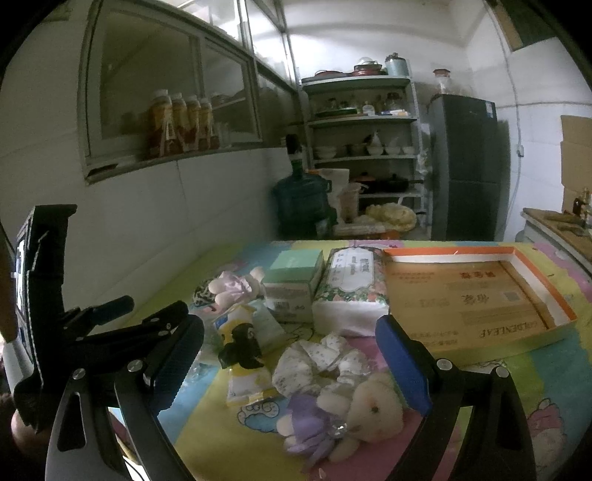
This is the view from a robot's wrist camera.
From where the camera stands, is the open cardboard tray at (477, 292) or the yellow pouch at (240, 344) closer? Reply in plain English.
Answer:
Going with the yellow pouch.
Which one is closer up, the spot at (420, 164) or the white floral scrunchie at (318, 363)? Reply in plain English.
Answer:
The white floral scrunchie at (318, 363) is the nearer one.
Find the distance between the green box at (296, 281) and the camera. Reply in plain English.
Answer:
That's 26.7 cm.
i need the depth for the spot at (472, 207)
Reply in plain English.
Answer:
Estimated at 148.2 cm.
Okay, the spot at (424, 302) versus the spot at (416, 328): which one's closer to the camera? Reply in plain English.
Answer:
The spot at (416, 328) is closer.
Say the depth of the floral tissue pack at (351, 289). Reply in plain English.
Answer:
About 24.6 cm from the camera.
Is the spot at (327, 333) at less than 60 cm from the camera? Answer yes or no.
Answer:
Yes.
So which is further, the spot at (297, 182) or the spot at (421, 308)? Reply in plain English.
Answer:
The spot at (297, 182) is more distant.
